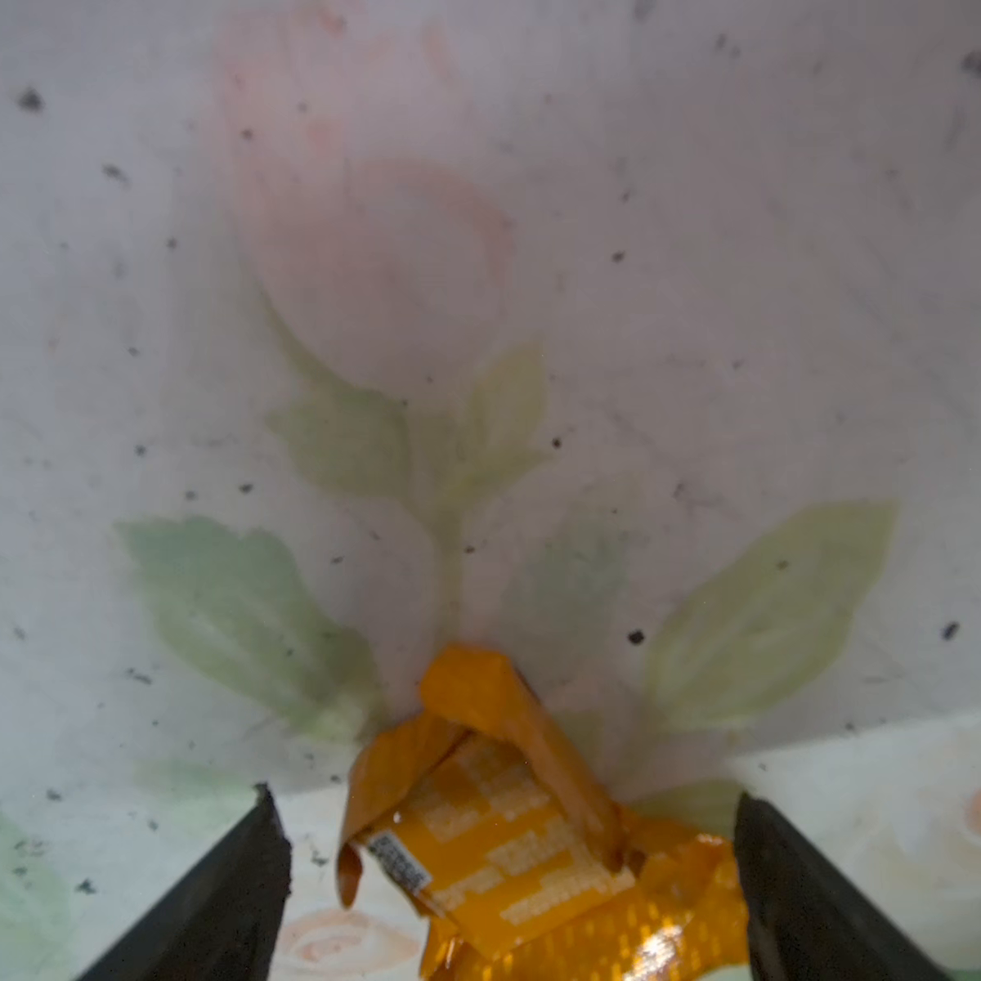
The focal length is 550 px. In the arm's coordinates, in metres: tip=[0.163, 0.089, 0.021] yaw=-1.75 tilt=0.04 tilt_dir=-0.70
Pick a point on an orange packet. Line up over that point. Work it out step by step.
Orange packet: pixel (506, 840)
Going straight down, the gripper lands at: (503, 835)
Offset right in the picture ≈ 0.000 m
Offset up in the picture ≈ 0.000 m
Picture right, in the arm's axes = (cos(yaw), sin(yaw)) = (cos(-1.75), sin(-1.75)) = (-0.178, -0.984)
Picture up, in the arm's axes = (-sin(yaw), cos(yaw)) = (0.984, -0.178)
Move = offset right · picture right + offset up · picture up = 0.000 · (-0.178, -0.984) + 0.000 · (0.984, -0.178) = (0.000, 0.000) m
New position = tip + move = (0.163, 0.089) + (0.000, 0.000) = (0.163, 0.089) m
Length of the move = √(0.000² + 0.000²) = 0.000 m
Lined up before the move (within 0.02 m)? 0.000 < 0.02, so yes
